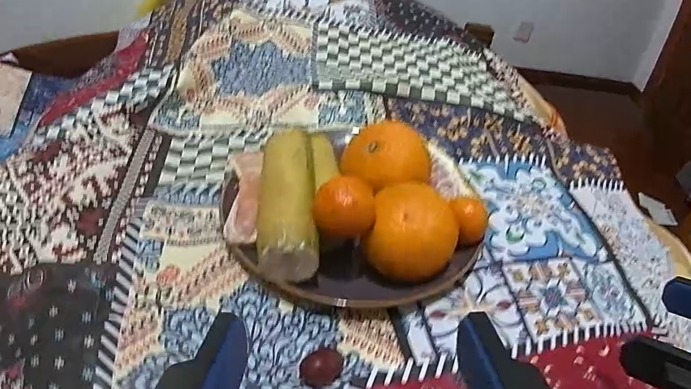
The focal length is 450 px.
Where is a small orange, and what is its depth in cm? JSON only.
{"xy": [411, 243], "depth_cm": 26.0}
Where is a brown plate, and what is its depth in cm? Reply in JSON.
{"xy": [343, 283], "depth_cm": 28.0}
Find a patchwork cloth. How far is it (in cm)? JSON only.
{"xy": [74, 266], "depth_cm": 24.1}
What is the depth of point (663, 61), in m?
1.776
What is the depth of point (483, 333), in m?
0.100
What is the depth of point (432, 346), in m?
0.251
